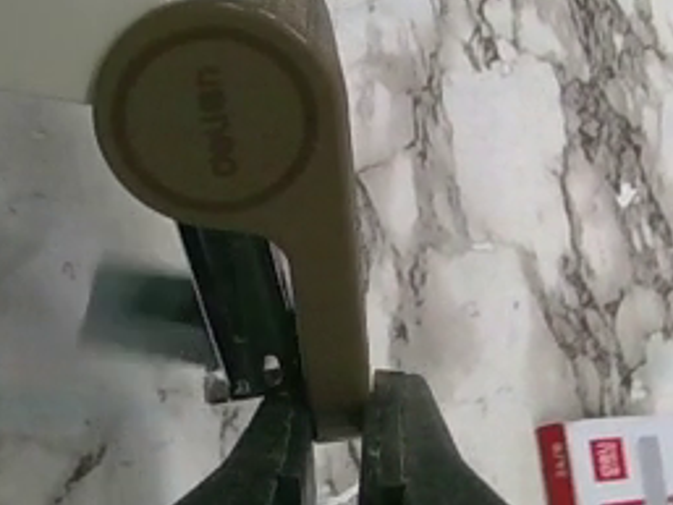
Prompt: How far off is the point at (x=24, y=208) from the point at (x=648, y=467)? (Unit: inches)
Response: Straight line: 6.1 inches.

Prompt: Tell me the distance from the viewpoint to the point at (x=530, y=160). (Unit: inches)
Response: 10.6 inches.

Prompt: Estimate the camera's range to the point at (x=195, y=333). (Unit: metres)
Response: Somewhere near 0.209 metres.

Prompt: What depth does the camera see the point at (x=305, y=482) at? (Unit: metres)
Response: Maybe 0.101 metres.

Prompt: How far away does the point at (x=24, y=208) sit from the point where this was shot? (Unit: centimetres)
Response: Depth: 19.8 centimetres.

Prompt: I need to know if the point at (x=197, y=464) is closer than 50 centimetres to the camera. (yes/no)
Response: yes

